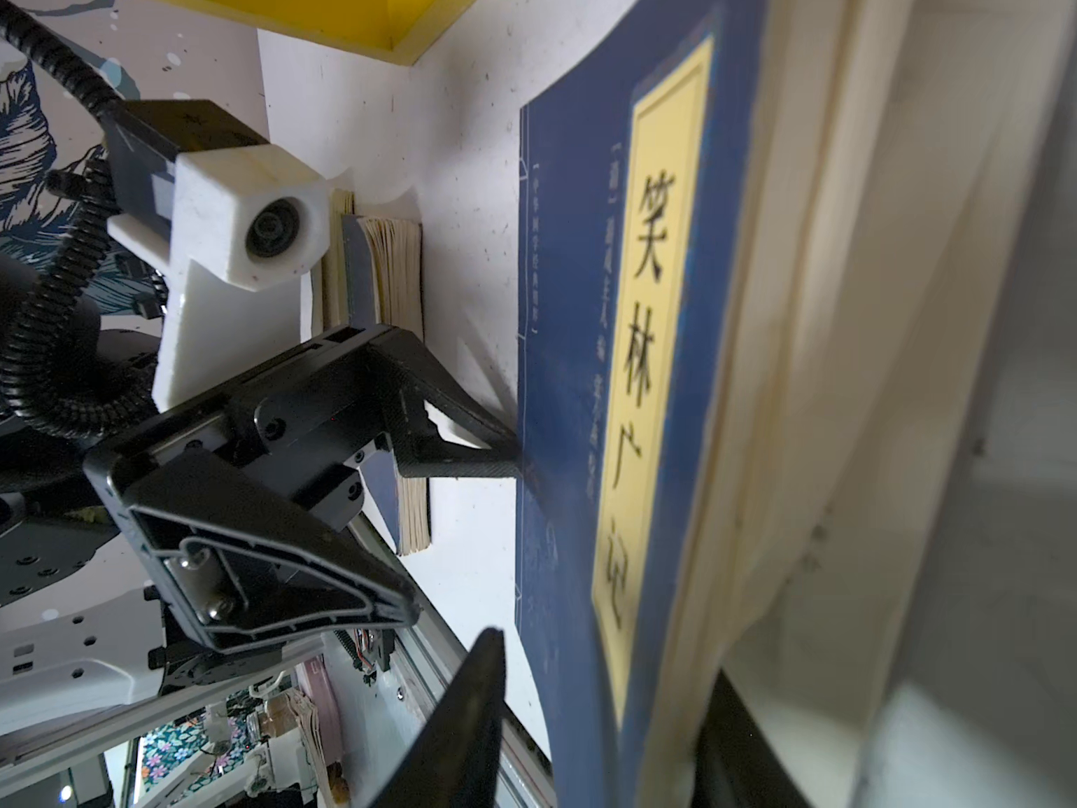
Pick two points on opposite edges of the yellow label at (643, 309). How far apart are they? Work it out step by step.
Physical size ≈ 9.9 cm
Edge pixels: (602, 641), (674, 69)
Size in the image = √((674 - 602)² + (641 - 69)²) = 577 px
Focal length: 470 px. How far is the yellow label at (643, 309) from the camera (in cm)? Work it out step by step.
Distance = focal length × physical size / size in the image = 470 × 9.9 / 577 = 8.1 cm
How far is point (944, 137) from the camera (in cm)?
7.5
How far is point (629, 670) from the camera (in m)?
0.084
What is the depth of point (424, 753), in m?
0.064
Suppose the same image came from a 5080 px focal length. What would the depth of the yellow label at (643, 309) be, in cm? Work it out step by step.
Distance = focal length × physical size / size in the image = 5080 × 9.9 / 577 = 87.2 cm
